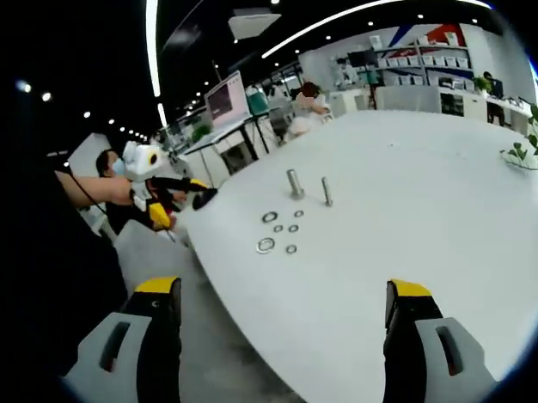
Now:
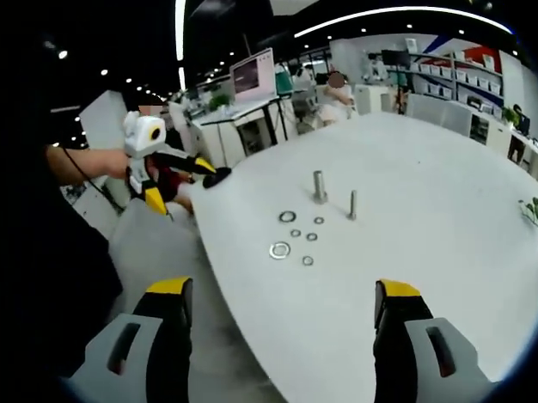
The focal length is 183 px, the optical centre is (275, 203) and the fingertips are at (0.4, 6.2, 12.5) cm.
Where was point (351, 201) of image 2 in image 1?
[325, 188]
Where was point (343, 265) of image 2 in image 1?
[325, 246]
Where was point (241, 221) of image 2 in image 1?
[230, 228]
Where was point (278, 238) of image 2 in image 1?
[263, 236]
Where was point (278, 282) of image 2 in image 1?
[266, 272]
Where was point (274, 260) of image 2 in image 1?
[260, 255]
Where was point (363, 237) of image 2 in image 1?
[342, 219]
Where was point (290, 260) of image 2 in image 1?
[275, 252]
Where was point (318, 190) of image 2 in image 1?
[295, 187]
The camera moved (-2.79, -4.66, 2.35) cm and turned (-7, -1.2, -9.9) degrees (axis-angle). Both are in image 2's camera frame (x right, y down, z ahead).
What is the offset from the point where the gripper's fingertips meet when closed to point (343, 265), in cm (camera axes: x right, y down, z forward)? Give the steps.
In image 1: (325, 246)
Lens distortion: too large to triangulate
Depth by eye ≈ 24.7 cm
Right of the camera ≈ 10.1 cm
Down from the camera ≈ 9.2 cm
Offset = (right, down, depth) − fingertips = (10.1, 9.2, 24.7) − (0.4, 6.2, 12.5) = (9.7, 3.0, 12.2) cm
Is that point where the fingertips would close? no
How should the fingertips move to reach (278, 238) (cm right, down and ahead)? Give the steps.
In image 1: (263, 236)
Lens distortion: small
Corrected for the turn = (263, 236) rotated by (7, 1.2, 9.9) degrees = (263, 211)
Shift in y = 211 − 238 = -27 px
Pixels from centre = 211 − 203 = 8 px
Depth = (focal length × move down − pixels from centre × move ahead) / shift = (183 × (-4.66) − 8 × 2.35) / (-27) = (-852.78 − 18.8) / (-27) = -871.58 / (-27) = 32.3 cm
Right of the camera = (x − centre x) × depth / focal length = (278 − 275) × 32.3 / 183 = 0.5 cm
Down from the camera = (y − centre y) × depth / focal length = (238 − 203) × 32.3 / 183 = 6.2 cm
Offset = (right, down, depth) − fingertips = (0.5, 6.2, 32.3) − (0.4, 6.2, 12.5) = (0.1, 0.0, 19.8) cm
Is that point where the fingertips would close? no
